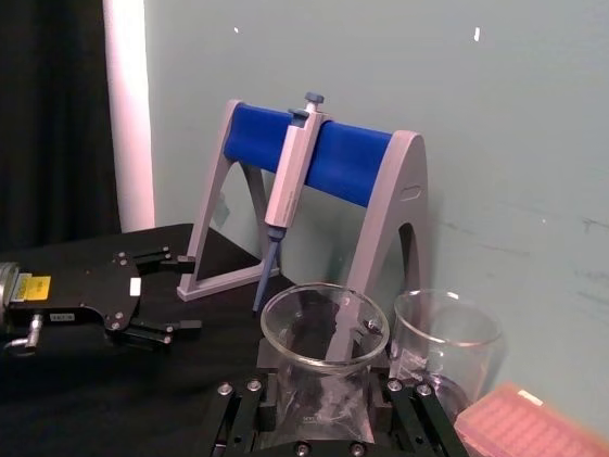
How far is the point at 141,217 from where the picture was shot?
1109 mm

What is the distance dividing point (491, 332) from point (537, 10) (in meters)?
0.275

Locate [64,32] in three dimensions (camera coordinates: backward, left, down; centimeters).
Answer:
(-87.8, 50.5, -41.5)

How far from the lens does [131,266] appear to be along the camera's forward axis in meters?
0.389

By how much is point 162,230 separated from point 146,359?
0.392 meters

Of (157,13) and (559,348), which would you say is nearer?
(559,348)

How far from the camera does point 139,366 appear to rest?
464 millimetres

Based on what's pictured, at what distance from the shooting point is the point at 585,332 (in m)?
0.360

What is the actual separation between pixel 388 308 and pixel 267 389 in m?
0.412

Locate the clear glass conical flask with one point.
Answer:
(325, 331)

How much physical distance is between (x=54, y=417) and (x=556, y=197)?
48.6 cm

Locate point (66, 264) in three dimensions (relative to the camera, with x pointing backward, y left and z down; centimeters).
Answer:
(-65.9, 36.9, 5.6)

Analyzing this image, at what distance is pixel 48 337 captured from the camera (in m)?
0.496

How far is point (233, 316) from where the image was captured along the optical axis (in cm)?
57.2

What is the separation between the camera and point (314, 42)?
55.4cm

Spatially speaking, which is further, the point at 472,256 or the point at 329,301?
the point at 472,256

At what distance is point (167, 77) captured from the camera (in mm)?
926

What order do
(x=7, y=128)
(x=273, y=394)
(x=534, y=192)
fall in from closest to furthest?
(x=273, y=394) < (x=534, y=192) < (x=7, y=128)
